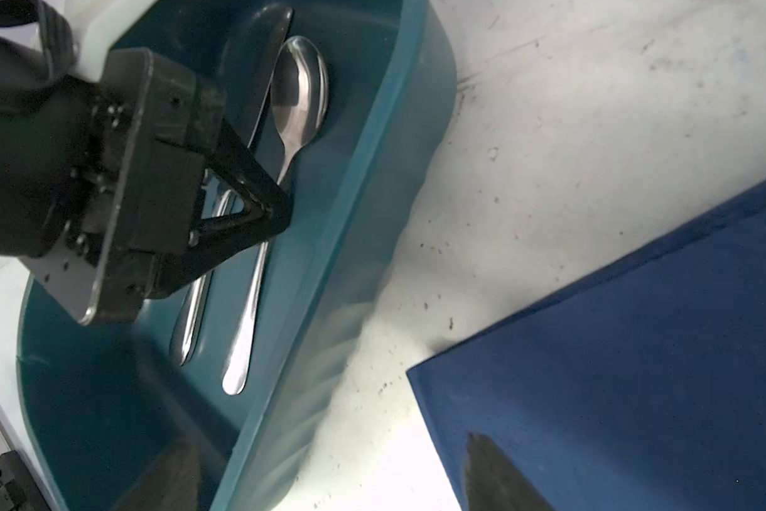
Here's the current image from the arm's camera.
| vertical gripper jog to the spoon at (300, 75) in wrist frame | 5.3 centimetres up |
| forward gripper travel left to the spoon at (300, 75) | 14.6 centimetres |
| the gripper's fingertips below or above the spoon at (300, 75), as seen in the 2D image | below |
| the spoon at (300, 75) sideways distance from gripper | 0.9 centimetres to the left |
